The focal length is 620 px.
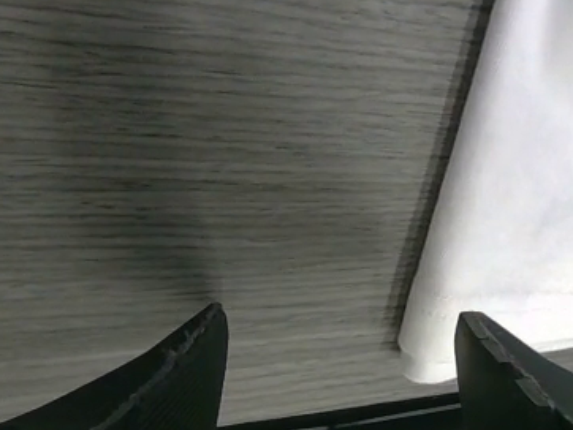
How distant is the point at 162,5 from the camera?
0.121 metres

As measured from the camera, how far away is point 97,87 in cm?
12.4

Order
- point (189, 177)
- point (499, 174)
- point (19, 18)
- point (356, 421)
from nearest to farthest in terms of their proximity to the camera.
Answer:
point (19, 18) < point (189, 177) < point (499, 174) < point (356, 421)

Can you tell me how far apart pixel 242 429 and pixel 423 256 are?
0.072 m

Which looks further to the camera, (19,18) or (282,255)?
(282,255)

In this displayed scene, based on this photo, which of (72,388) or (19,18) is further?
(72,388)

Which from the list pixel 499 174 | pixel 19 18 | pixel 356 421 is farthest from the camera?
pixel 356 421

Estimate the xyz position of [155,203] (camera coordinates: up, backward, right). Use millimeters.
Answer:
(2, -138, -28)

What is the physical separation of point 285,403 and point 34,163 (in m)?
0.095

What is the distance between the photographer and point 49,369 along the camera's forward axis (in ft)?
0.487

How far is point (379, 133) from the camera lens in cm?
14.7

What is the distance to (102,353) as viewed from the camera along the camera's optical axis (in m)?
0.151

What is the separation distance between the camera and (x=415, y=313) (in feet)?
0.564

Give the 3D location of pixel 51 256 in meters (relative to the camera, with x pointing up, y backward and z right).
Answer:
(-0.009, -0.136, -0.049)

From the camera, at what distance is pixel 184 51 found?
0.125 m

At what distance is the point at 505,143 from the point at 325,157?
0.050 metres

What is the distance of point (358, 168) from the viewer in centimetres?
14.9

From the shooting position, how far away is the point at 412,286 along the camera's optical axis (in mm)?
172

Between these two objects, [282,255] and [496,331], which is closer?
[496,331]

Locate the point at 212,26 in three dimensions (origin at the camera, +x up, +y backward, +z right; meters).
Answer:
(0.037, -0.125, -0.014)

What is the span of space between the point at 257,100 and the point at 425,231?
60 mm

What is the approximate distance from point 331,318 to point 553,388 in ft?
0.268

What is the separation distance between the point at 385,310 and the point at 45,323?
0.086 m
